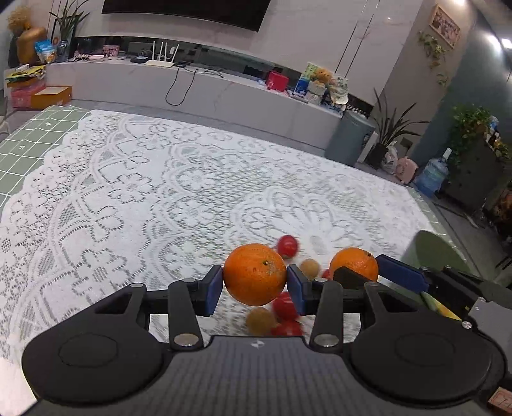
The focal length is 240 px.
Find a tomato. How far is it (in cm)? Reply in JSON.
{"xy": [288, 328], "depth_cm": 19.8}
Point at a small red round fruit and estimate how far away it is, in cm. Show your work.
Location: (287, 244)
Edges: (287, 235), (287, 258)
Span in the image = 258 − 235 = 23 px
True span ≈ 2.8 cm
Distance = focal length × true span ÷ span in the image = 240 × 2.8 ÷ 23 = 29.2 cm
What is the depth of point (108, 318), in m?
0.06
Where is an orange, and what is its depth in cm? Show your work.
Location: (255, 270)
Edges: (254, 243), (254, 306)
Span in the image = 306 − 243 = 63 px
True span ≈ 3.9 cm
Distance = focal length × true span ÷ span in the image = 240 × 3.9 ÷ 63 = 14.9 cm
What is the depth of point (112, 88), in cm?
130.0
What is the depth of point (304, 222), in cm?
35.6
